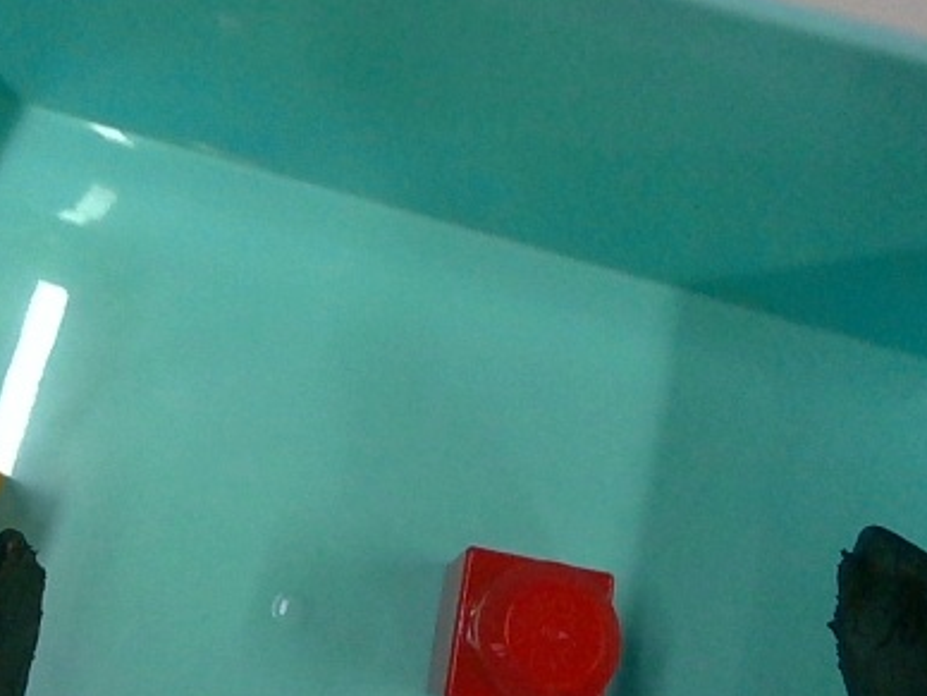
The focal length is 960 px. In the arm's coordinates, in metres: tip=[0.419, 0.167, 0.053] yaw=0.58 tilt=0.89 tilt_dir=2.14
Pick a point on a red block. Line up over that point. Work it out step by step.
Red block: pixel (533, 637)
Where the gripper would land: (377, 628)
Gap right in the image ≈ 0.027 m
Gap up in the image ≈ -0.004 m
Image right, in the arm's axes = (cos(yaw), sin(yaw)) = (cos(0.58), sin(0.58)) = (0.836, 0.548)
Image up, in the arm's axes = (-sin(yaw), cos(yaw)) = (-0.548, 0.836)
Move = gap right · image right + gap up · image up = 0.027 · (0.836, 0.548) + (-0.004) · (-0.548, 0.836) = (0.025, 0.011) m
New position = tip + move = (0.419, 0.167) + (0.025, 0.011) = (0.444, 0.178) m
Distance to move = √(0.025² + 0.011²) = 0.027 m
Lined up to begin with (within 0.02 m)? 0.027 ≥ 0.02, so no
